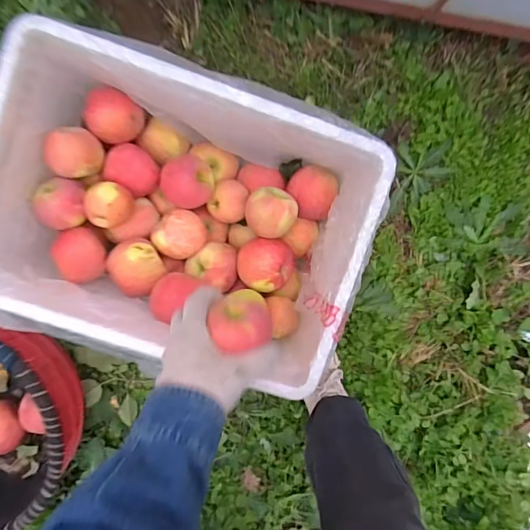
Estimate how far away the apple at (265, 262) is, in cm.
69.5
